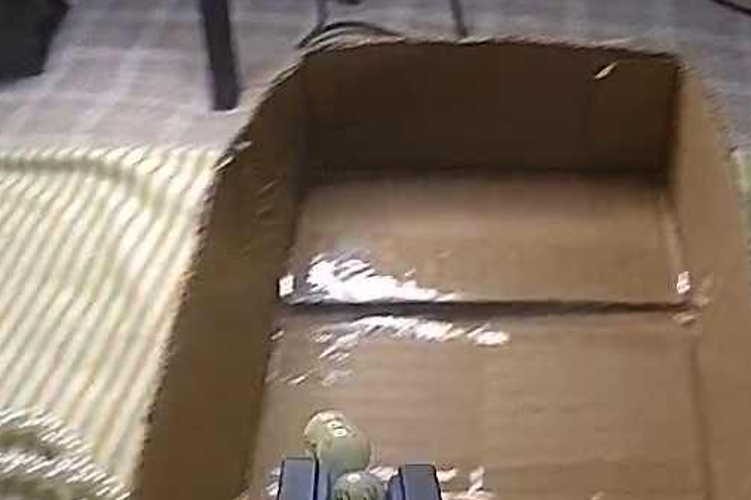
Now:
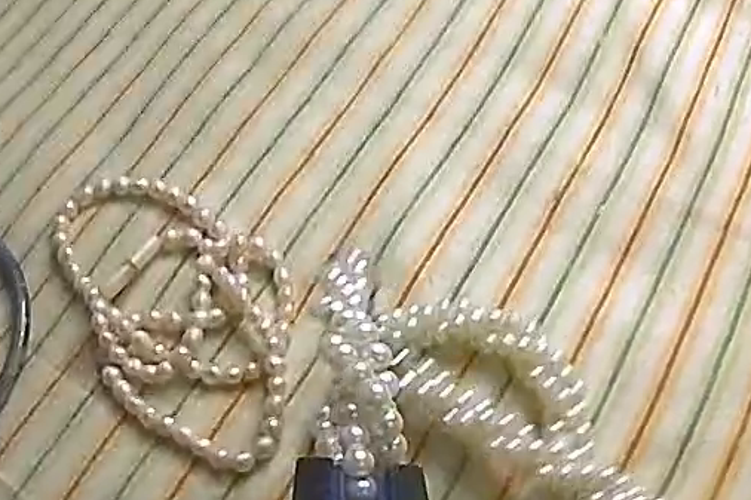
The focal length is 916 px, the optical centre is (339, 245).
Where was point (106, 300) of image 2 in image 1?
out of view
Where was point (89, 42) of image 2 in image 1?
out of view
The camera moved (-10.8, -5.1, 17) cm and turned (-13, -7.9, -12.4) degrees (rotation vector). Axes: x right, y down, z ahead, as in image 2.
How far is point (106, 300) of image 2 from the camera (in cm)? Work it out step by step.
Match in image 1: out of view, so can't triangulate
Depth ≈ 19.1 cm
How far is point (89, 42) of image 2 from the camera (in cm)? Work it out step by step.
Match in image 1: out of view, so can't triangulate
Depth ≈ 24.1 cm
